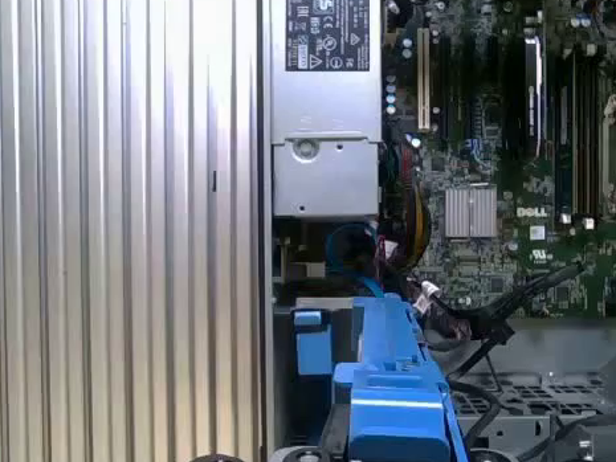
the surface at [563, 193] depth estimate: 43.4 centimetres
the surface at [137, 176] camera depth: 49.6 centimetres
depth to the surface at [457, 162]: 44.8 centimetres
